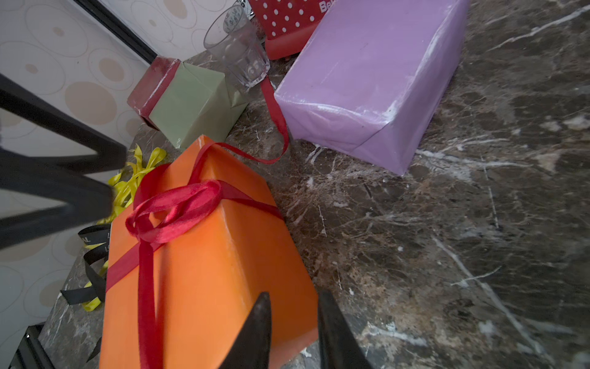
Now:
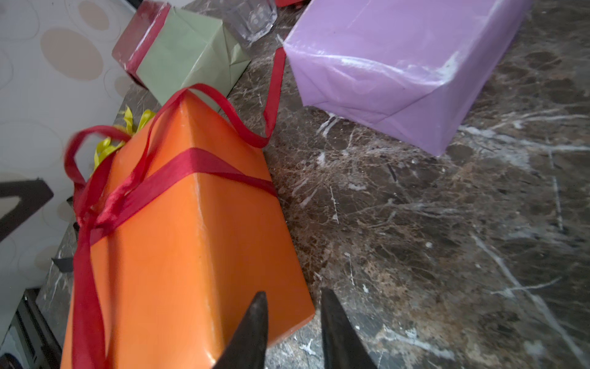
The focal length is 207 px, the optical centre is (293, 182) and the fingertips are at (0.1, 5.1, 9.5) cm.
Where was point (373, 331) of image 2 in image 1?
[360, 328]
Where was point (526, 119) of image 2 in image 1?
[465, 143]
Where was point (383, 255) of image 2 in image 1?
[364, 260]
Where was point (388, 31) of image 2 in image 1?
[349, 86]
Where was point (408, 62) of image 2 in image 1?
[364, 108]
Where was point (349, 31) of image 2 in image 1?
[323, 85]
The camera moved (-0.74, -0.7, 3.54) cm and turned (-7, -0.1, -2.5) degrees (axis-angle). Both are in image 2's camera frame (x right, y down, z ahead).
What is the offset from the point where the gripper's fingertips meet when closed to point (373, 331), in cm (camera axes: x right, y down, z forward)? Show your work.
Match in image 1: (360, 328)
Lens distortion: small
Corrected for the turn = (360, 328) rotated by (7, 0.1, 2.5) degrees = (350, 296)
Disparity in y = 296 - 331 = -35 px
Pixels from centre = 296 - 182 = 114 px
Depth = (focal length * move down - pixels from centre * move ahead) / disparity = (207 * (-0.7) - 114 * 3.54) / (-35) = (-144.9 - 403.56) / (-35) = -548.46 / (-35) = 15.7 cm
Right of the camera ~ 6.1 cm
Down from the camera ~ 10.5 cm
From the fingertips = (right, down, depth) - fingertips = (6.1, 10.5, 15.7) - (0.1, 5.1, 9.5) = (6.0, 5.4, 6.2) cm
Between the fingers? no
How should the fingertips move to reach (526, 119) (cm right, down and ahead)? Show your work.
Match in image 1: (465, 143)
Lens distortion: small
Corrected for the turn = (465, 143) rotated by (7, 0.1, 2.5) degrees = (473, 124)
Disparity in x = 473 - 526 = -53 px
Pixels from centre = 473 - 293 = 180 px
Depth = (focal length * move right - pixels from centre * move ahead) / disparity = (207 * (-0.74) - 180 * 3.54) / (-53) = (-153.18 - 637.2) / (-53) = -790.38 / (-53) = 14.9 cm
Right of the camera ~ 16.9 cm
Down from the camera ~ -4.3 cm
From the fingertips = (right, down, depth) - fingertips = (16.9, -4.3, 14.9) - (0.1, 5.1, 9.5) = (16.8, -9.4, 5.4) cm
Between the fingers? no
